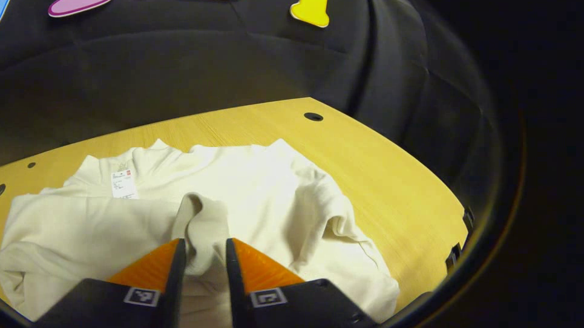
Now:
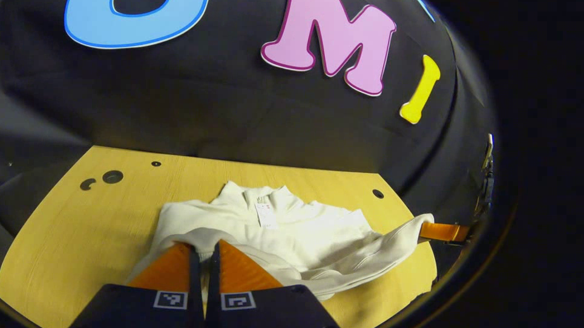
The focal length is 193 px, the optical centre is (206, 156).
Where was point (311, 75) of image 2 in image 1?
[119, 3]
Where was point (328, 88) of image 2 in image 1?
[151, 6]
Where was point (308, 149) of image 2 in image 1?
[178, 88]
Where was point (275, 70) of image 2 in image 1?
[73, 19]
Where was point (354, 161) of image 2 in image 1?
[263, 87]
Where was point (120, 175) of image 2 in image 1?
[3, 187]
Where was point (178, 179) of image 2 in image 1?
[47, 173]
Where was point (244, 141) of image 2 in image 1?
[93, 107]
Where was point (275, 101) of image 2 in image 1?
[92, 48]
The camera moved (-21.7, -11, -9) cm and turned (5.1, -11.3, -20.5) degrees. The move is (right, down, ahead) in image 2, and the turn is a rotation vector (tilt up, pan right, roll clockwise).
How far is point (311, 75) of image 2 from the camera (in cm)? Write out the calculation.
Match in image 1: (119, 3)
Lens distortion: too large to triangulate
Depth by eye ≈ 33.5 cm
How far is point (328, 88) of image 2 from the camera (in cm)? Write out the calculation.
Match in image 1: (151, 6)
Lens distortion: too large to triangulate
Depth by eye ≈ 34.9 cm
